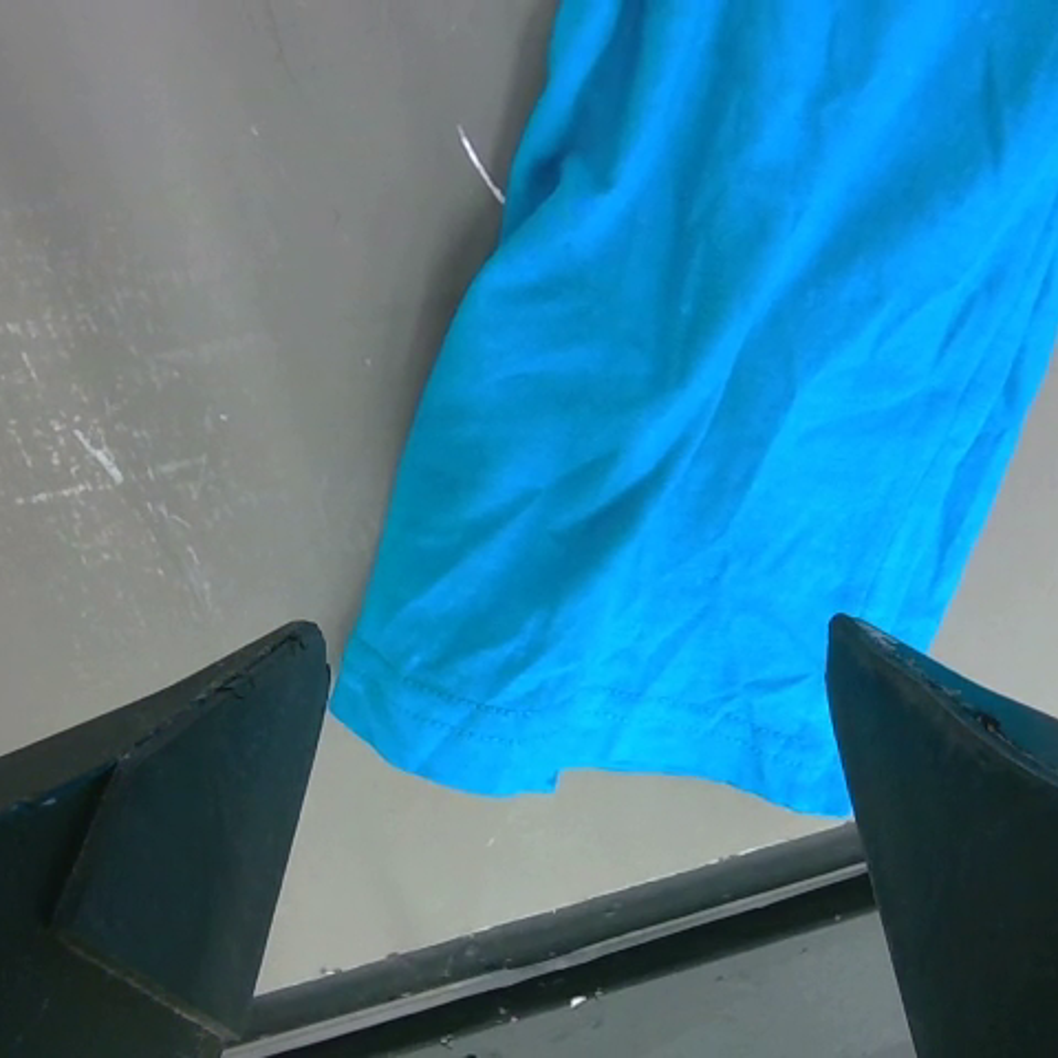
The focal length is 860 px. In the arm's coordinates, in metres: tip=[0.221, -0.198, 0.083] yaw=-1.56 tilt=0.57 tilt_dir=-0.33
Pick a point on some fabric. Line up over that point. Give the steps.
Fabric: pixel (743, 358)
Going straight down, the gripper lands at: (531, 554)
Offset right in the picture ~ 0.052 m
Offset up in the picture ~ 0.039 m
Picture right, in the arm's axes = (cos(yaw), sin(yaw)) = (cos(-1.56), sin(-1.56)) = (0.011, -1.000)
Picture up, in the arm's axes = (-sin(yaw), cos(yaw)) = (1.000, 0.011)
Move = offset right * picture right + offset up * picture up = 0.052 * (0.011, -1.000) + 0.039 * (1.000, 0.011) = (0.040, -0.052) m
Goal = tip + move = (0.221, -0.198) + (0.040, -0.052) = (0.261, -0.250) m
Length of the move = sqrt(0.040**2 + (-0.052)**2) = 0.066 m
Lined up before moving (within 0.02 m)? 0.066 >= 0.02, so no
